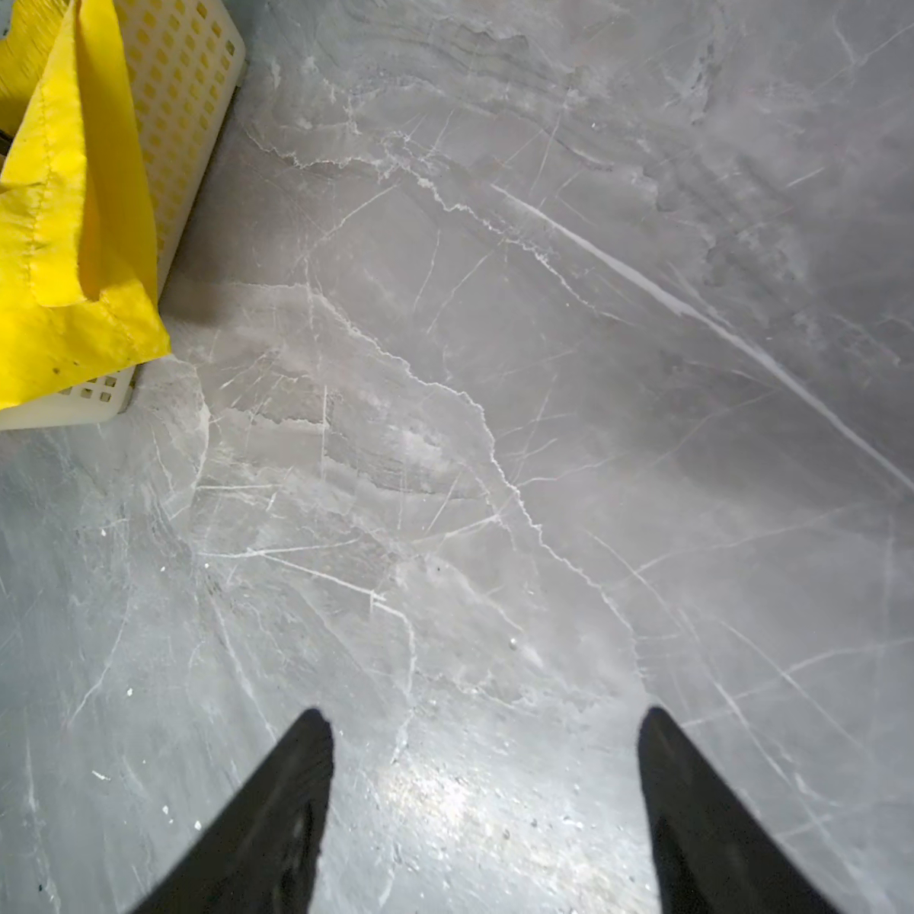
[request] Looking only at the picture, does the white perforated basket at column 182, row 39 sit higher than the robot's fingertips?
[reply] yes
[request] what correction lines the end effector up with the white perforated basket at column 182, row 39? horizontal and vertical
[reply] 0.182 metres to the left, then 0.154 metres up
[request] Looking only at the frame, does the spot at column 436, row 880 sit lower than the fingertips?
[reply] yes
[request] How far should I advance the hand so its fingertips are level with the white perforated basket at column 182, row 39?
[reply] ~0.331 metres
